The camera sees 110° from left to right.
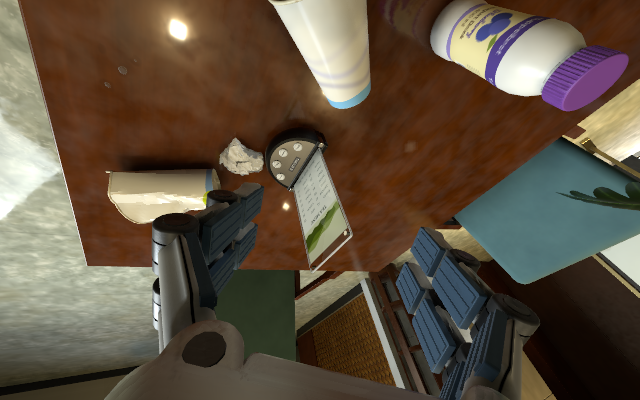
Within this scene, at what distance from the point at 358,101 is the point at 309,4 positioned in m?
0.119

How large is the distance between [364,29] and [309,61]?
0.200ft

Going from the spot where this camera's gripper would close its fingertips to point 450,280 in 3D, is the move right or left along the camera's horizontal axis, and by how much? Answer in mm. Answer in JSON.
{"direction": "right", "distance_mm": 53}

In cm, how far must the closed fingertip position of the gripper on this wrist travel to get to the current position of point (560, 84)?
22.0

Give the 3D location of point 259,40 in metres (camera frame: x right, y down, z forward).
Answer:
(-0.070, -0.184, 0.259)

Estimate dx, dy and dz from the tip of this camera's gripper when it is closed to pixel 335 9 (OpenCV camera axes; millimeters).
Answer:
(4, -186, 40)

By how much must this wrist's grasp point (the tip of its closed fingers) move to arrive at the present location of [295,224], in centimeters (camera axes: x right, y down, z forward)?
(-6.8, 3.1, 39.6)

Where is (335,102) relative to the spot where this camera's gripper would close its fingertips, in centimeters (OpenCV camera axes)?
(1.1, -15.1, 13.7)

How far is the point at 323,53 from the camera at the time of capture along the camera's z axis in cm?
21.9

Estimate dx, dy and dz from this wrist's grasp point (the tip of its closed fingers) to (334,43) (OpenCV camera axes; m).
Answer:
(0.005, -0.175, 0.064)

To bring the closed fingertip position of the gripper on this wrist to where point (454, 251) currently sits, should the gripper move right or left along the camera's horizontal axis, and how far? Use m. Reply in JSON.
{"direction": "right", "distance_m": 0.062}

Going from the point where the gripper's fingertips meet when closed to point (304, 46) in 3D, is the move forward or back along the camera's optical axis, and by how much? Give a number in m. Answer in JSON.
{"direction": "forward", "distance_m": 0.074}

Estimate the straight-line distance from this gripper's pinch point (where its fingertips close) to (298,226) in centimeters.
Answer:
41.2

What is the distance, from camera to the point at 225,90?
289 mm

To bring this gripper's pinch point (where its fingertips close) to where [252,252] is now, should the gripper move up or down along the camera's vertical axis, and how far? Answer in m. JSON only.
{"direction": "down", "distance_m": 0.111}

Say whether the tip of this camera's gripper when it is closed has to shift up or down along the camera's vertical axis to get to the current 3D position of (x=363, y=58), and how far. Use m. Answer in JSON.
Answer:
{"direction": "up", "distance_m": 0.179}

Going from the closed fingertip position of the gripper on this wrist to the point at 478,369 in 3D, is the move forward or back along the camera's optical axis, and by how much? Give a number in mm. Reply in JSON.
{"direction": "back", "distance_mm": 85}

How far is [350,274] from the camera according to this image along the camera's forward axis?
2959mm

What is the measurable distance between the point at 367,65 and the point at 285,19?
99 millimetres

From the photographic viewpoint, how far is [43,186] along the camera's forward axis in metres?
1.118
